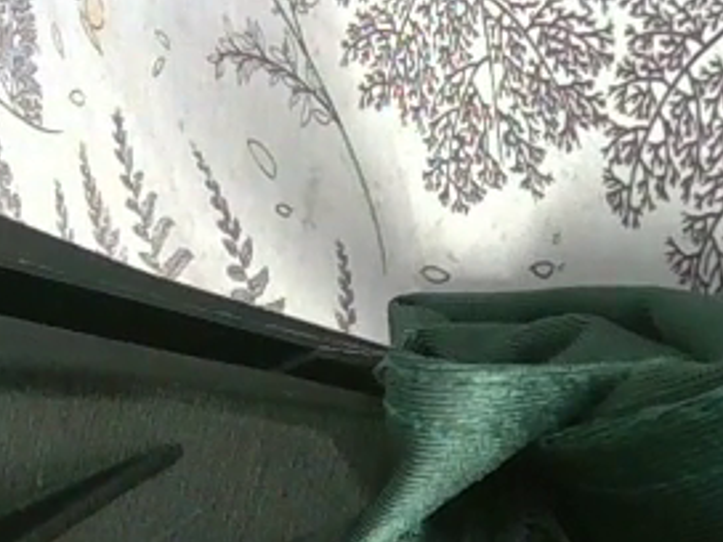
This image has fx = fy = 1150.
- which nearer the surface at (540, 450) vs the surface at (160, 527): The surface at (540, 450).
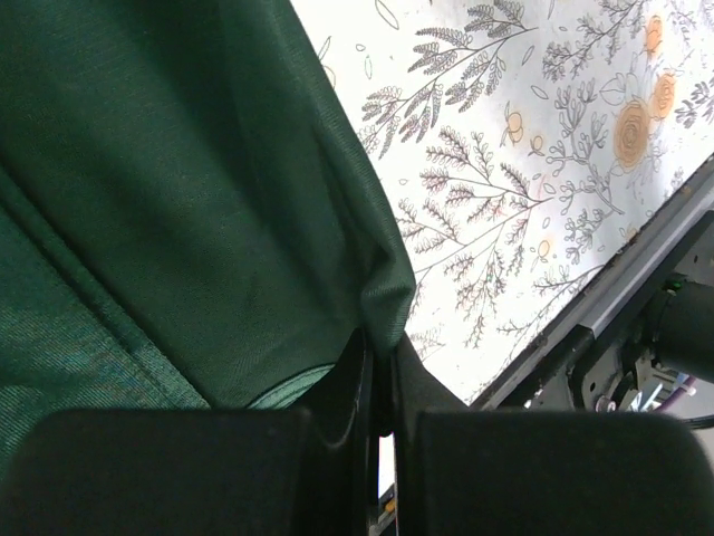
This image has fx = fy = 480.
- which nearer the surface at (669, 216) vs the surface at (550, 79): The surface at (550, 79).
